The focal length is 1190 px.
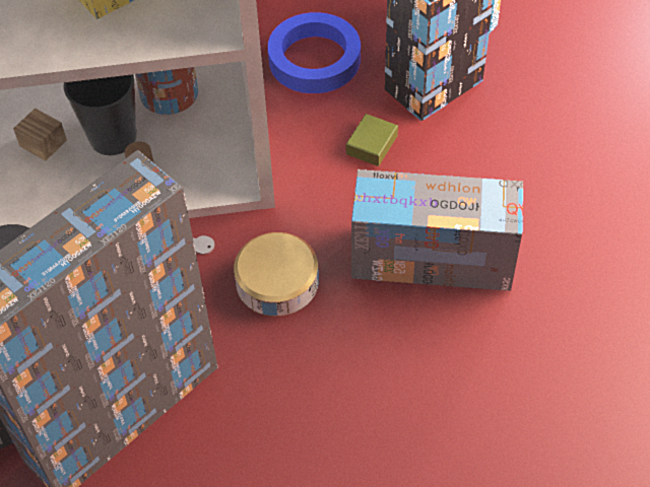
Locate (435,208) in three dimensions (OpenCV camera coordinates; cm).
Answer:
(10.7, -3.4, 114.9)

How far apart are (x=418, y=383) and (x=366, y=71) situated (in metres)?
0.42

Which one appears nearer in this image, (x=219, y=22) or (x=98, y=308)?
(x=98, y=308)

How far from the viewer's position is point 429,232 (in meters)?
1.14

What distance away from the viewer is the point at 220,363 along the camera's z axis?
1170 millimetres

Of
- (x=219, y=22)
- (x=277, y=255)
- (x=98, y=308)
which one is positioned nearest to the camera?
(x=98, y=308)

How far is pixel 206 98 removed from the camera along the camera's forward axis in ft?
4.44

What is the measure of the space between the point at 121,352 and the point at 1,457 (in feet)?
0.66

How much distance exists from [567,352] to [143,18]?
520 mm

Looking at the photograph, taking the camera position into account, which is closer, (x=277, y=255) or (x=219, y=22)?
(x=219, y=22)

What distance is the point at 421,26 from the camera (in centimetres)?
123.2

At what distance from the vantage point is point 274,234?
47.86 inches

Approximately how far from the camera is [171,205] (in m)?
0.93

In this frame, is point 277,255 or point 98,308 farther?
point 277,255

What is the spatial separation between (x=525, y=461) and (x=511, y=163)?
1.165ft

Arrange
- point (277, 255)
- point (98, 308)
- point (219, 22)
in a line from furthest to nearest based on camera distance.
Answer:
point (277, 255)
point (219, 22)
point (98, 308)

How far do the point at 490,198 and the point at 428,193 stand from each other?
0.06m

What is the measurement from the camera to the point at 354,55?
4.508 ft

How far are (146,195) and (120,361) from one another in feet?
0.56

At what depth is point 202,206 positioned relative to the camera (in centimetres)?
126.4

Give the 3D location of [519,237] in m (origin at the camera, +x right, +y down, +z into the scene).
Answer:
(0.186, -0.005, 1.135)

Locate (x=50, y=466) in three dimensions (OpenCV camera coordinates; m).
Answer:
(-0.240, 0.195, 1.036)

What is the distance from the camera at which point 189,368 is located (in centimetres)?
112.2
